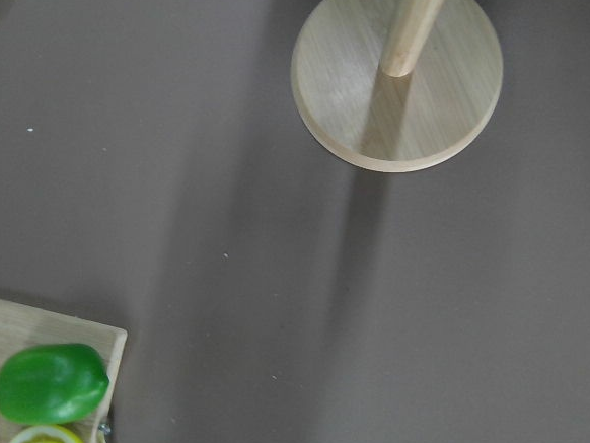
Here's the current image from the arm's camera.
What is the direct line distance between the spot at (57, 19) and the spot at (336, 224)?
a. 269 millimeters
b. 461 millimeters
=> a. 269 millimeters
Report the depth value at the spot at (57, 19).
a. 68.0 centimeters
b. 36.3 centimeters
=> b. 36.3 centimeters
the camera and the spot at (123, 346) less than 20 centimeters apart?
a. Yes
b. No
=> b. No
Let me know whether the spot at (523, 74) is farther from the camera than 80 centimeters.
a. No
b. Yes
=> a. No
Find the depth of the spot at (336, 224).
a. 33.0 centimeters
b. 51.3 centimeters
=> a. 33.0 centimeters
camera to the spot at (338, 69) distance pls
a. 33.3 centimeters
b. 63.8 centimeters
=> a. 33.3 centimeters
